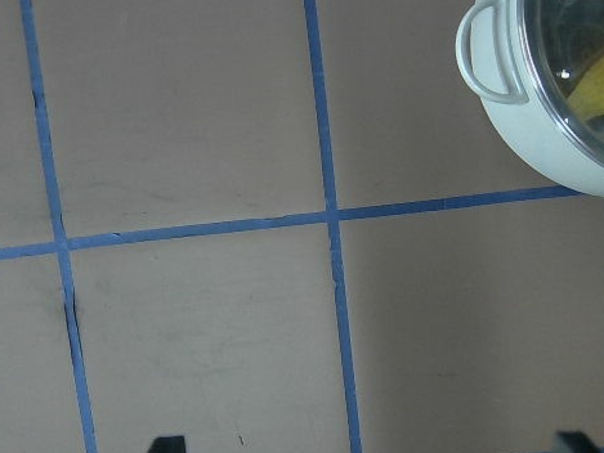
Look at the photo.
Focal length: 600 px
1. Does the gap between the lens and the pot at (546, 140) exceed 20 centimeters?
Yes.
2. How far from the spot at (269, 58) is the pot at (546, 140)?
Measured point to point, the pot at (546, 140) and the spot at (269, 58) are 23.6 centimeters apart.
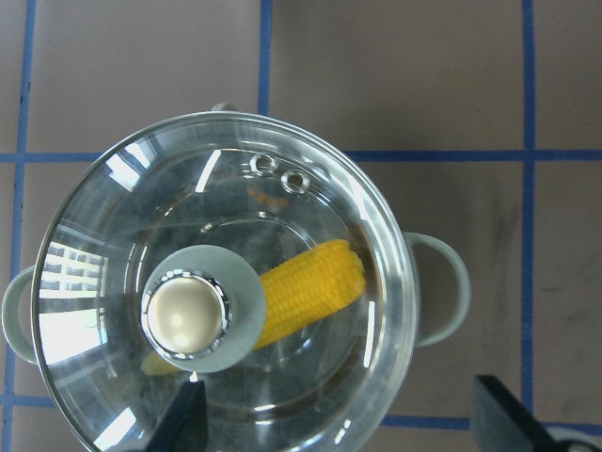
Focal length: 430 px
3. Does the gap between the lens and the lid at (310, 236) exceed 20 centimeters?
Yes.
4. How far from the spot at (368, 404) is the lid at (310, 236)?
Measured point to point, the lid at (310, 236) and the spot at (368, 404) are 14.2 centimeters apart.
